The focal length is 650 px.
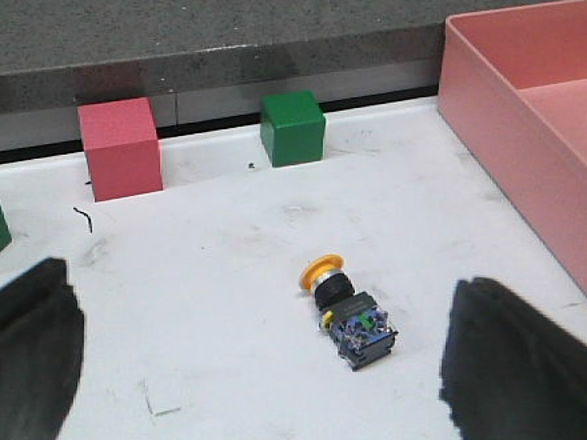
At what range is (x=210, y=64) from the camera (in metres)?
0.578

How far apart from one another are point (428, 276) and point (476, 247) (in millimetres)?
54

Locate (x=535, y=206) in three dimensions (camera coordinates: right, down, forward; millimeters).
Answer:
(200, -12, 550)

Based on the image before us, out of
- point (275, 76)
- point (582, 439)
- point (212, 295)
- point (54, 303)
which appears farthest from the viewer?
point (275, 76)

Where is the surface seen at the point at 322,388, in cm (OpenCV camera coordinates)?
(1.9, 11.3, 45.4)

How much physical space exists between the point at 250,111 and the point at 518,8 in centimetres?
27.9

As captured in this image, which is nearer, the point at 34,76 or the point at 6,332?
the point at 6,332

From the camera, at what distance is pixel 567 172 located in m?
0.497

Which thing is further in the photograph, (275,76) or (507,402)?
(275,76)

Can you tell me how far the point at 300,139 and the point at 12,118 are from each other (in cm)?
25.4

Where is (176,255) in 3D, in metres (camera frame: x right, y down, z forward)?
(-0.094, 0.028, 0.527)

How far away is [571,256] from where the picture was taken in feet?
1.707

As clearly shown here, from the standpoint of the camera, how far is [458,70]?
61.0cm

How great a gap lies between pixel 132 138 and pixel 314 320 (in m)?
0.207

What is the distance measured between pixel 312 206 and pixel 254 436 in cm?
21.2

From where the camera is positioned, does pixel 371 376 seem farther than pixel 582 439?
Yes

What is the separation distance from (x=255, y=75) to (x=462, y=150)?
21.3 centimetres

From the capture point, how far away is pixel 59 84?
54.8 centimetres

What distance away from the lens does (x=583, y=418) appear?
79mm

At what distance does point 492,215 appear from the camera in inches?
22.65

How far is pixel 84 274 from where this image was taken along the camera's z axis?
509 mm

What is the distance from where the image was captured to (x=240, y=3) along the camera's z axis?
0.627m

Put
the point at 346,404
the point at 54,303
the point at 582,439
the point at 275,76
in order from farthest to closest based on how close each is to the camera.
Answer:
the point at 275,76 > the point at 346,404 > the point at 54,303 > the point at 582,439
